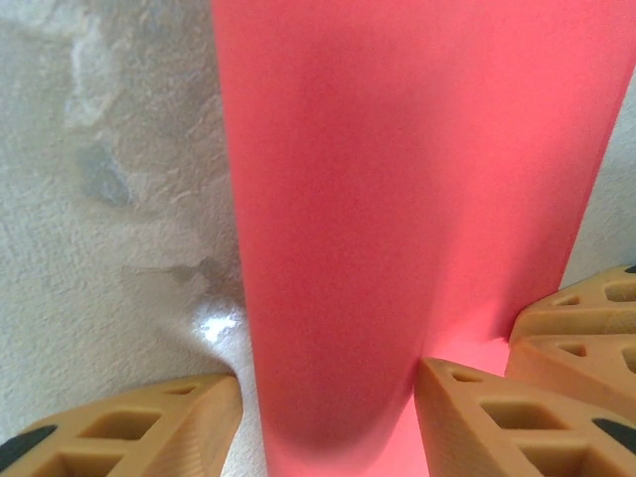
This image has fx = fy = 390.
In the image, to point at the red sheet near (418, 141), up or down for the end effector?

Go up to aim at the red sheet.

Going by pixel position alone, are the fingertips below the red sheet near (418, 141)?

Yes.

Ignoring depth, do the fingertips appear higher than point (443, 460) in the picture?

Yes.

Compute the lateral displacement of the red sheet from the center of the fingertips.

That's 0.019 metres to the right.

